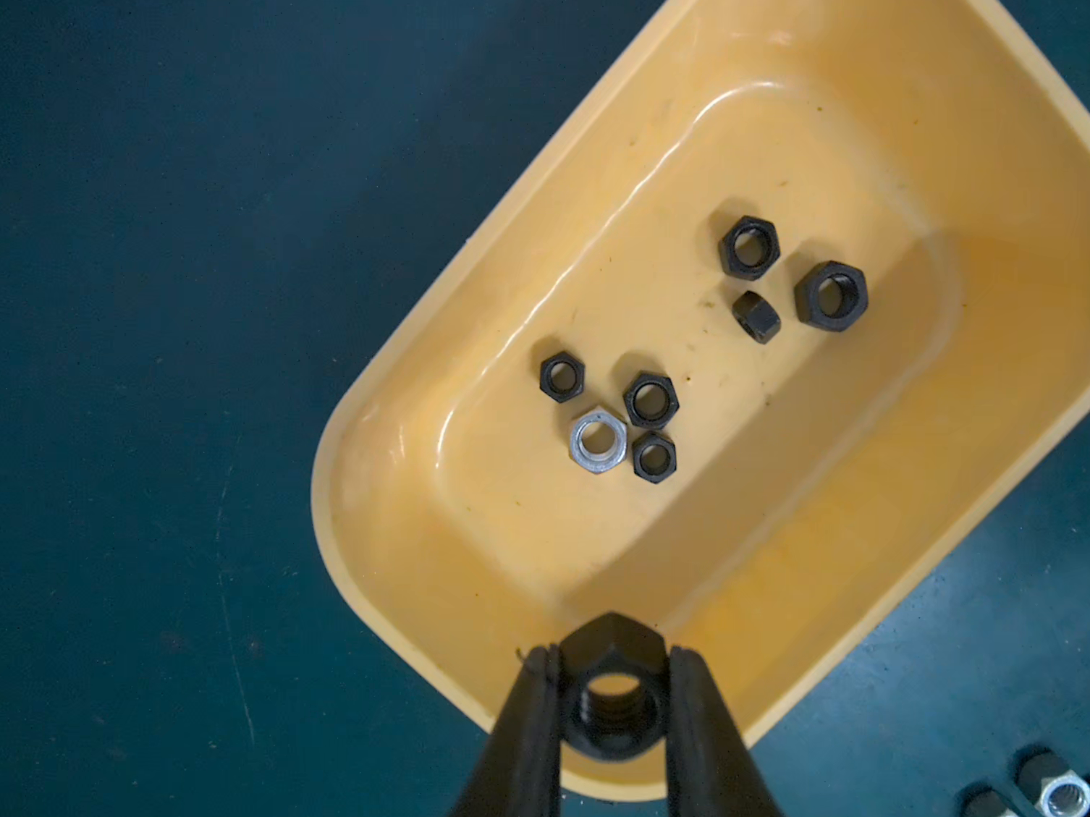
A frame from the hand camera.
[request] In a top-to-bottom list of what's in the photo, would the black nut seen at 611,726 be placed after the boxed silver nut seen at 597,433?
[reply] Yes.
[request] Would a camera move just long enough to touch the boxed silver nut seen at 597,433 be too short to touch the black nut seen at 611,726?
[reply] No.
